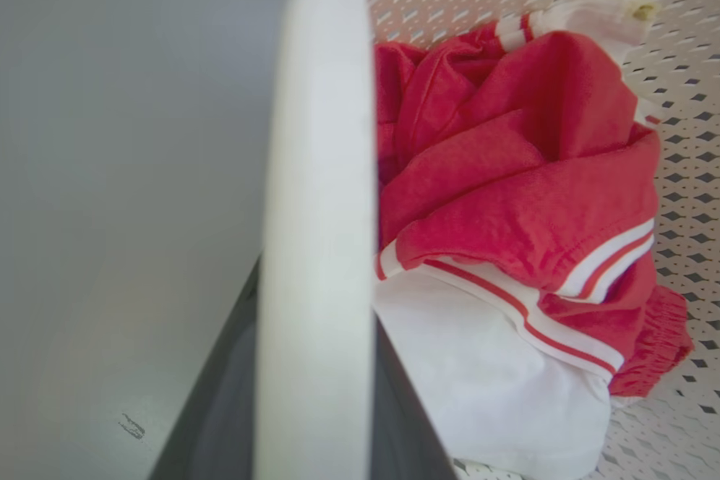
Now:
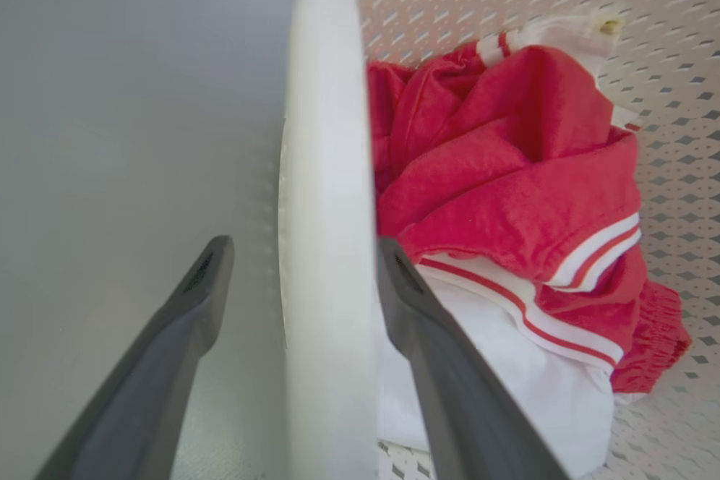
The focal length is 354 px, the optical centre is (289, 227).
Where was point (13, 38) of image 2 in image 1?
[80, 111]
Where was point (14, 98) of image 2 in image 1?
[81, 148]
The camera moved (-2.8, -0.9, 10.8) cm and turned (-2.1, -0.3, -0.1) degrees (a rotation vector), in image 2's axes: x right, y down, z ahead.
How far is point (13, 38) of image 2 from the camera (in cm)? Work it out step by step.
Same point in image 1: (80, 111)
Lens distortion: too large to triangulate
Depth ≈ 17.0 cm
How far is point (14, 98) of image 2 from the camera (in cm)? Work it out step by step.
Same point in image 1: (81, 148)
Lens distortion: too large to triangulate
Depth ≈ 17.1 cm
